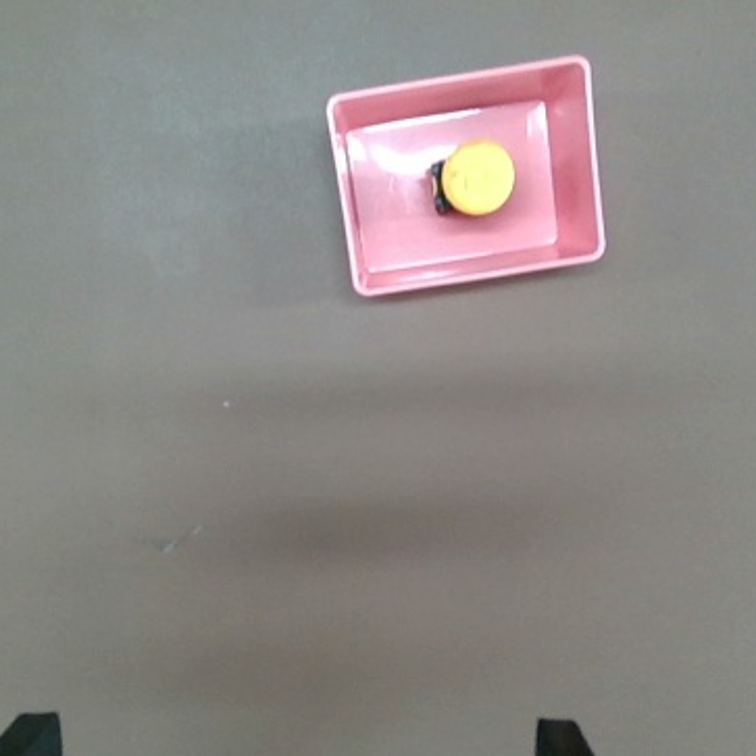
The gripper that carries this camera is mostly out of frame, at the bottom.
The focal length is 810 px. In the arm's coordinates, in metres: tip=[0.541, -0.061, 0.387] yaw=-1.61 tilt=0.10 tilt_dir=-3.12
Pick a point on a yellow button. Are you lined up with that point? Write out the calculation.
Yellow button: at (475, 171)
Spot straight below the gripper: (333, 413)
Error right in the image: about 0.080 m
Error up in the image: about 0.146 m
Image right, in the arm's axes = (cos(yaw), sin(yaw)) = (cos(-1.61), sin(-1.61)) = (-0.039, -0.999)
Image up, in the arm's axes = (-sin(yaw), cos(yaw)) = (0.999, -0.039)
Move = error right * image right + error up * image up = 0.080 * (-0.039, -0.999) + 0.146 * (0.999, -0.039) = (0.143, -0.086) m
Target = tip + move = (0.541, -0.061) + (0.143, -0.086) = (0.684, -0.147) m
Distance to move = sqrt(0.143^2 + (-0.086)^2) = 0.167 m
Lined up (within 0.02 m)? 0.167 >= 0.02, so no
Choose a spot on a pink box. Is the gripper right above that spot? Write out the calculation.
Pink box: at (536, 109)
Spot straight below the gripper: (333, 413)
Error right in the image: about 0.130 m
Error up in the image: about 0.192 m
Image right, in the arm's axes = (cos(yaw), sin(yaw)) = (cos(-1.61), sin(-1.61)) = (-0.039, -0.999)
Image up, in the arm's axes = (-sin(yaw), cos(yaw)) = (0.999, -0.039)
Move = error right * image right + error up * image up = 0.130 * (-0.039, -0.999) + 0.192 * (0.999, -0.039) = (0.187, -0.137) m
Target = tip + move = (0.541, -0.061) + (0.187, -0.137) = (0.728, -0.198) m
Distance to move = sqrt(0.187^2 + (-0.137)^2) = 0.232 m
Lined up (within 0.02 m)? 0.232 >= 0.02, so no
